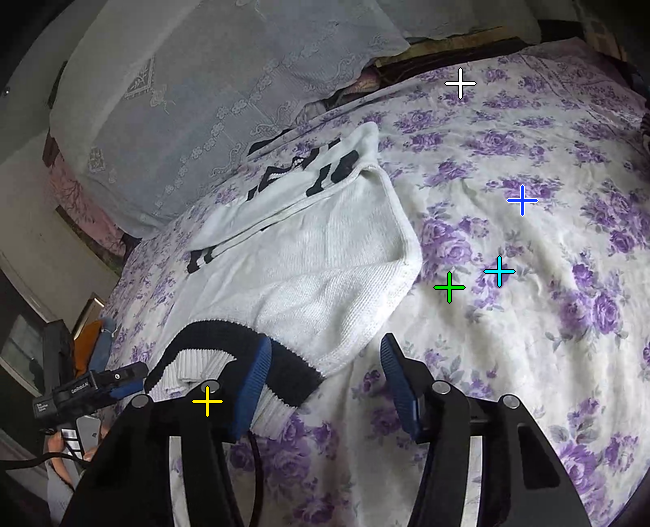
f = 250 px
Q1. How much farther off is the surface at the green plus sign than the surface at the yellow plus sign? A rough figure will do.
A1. The surface at the green plus sign sits 0.06 m further back.

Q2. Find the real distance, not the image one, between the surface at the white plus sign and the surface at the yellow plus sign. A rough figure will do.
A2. That's roughly 0.51 m.

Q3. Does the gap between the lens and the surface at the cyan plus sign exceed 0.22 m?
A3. No.

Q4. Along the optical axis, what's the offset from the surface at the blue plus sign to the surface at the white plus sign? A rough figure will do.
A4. By about 0.16 m.

